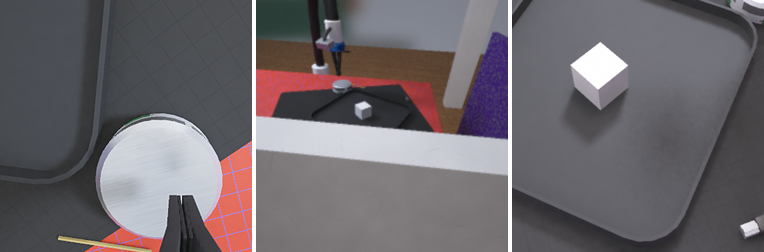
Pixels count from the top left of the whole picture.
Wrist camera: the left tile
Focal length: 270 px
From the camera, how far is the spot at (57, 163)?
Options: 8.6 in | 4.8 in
8.6 in
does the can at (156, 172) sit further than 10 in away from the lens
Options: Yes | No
No
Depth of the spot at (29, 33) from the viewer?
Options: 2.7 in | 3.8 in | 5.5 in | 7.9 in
7.9 in
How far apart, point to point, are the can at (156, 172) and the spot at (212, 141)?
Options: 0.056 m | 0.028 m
0.056 m
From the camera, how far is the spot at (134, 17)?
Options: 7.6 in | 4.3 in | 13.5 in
7.6 in
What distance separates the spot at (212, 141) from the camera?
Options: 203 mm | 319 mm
203 mm
